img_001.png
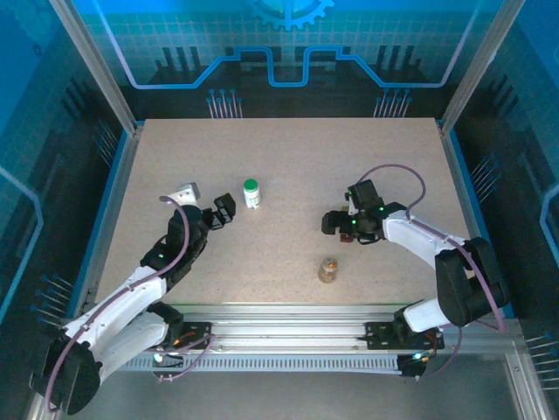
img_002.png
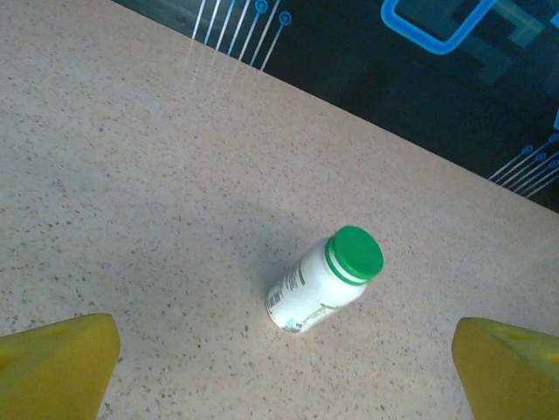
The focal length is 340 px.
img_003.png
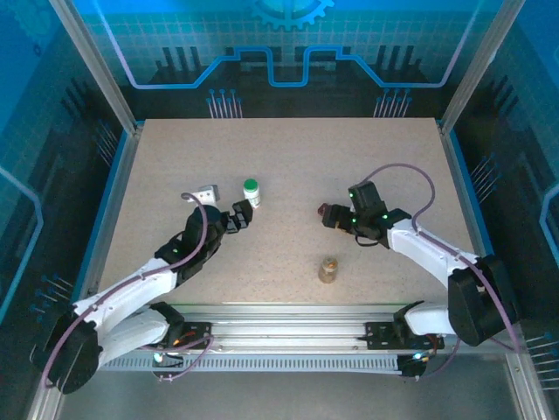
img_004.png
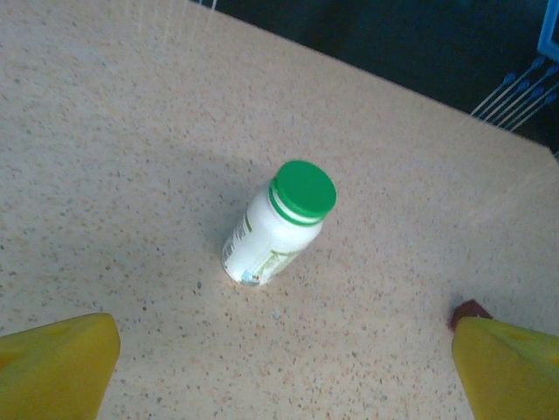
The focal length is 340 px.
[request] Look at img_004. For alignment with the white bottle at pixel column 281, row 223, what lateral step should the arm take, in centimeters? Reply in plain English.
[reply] Roughly 0.2 centimeters to the left.
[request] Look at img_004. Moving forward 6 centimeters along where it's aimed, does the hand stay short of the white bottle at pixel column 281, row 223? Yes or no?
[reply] Yes
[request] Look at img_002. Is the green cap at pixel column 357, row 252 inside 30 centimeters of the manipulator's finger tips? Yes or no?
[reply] Yes
